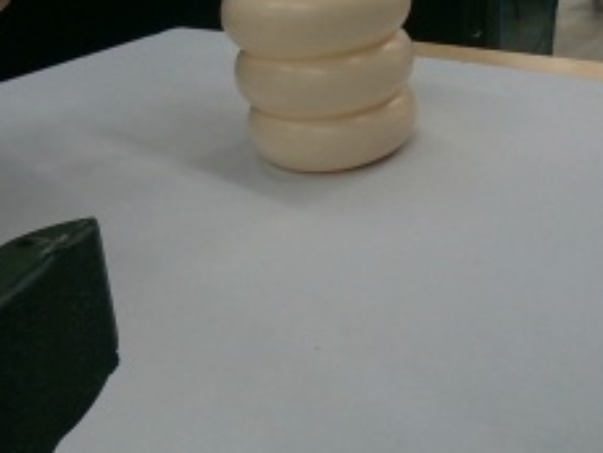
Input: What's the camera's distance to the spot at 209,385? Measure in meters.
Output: 0.202 m.
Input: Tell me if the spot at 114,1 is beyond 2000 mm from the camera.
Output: No.
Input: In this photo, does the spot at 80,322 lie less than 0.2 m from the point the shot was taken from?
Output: Yes.
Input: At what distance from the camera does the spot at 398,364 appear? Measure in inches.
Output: 7.7 in.
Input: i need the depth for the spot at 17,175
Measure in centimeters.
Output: 39.5 cm.
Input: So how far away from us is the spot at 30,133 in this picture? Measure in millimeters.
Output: 462 mm.
